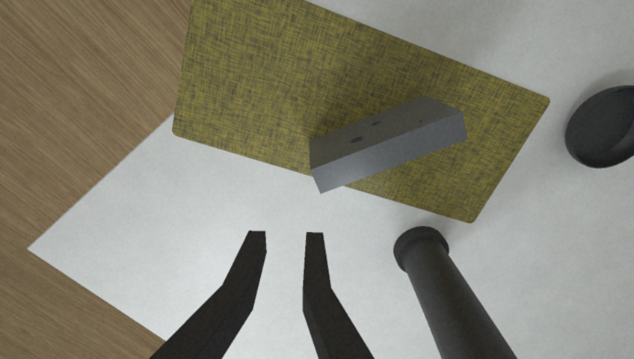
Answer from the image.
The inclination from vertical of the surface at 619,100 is 90°.
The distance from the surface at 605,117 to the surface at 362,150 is 387 mm.
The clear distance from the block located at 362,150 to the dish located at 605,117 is 196 mm.
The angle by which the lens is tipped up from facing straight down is 24°.
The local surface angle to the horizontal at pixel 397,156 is 0°.
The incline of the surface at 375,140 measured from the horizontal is 89°.
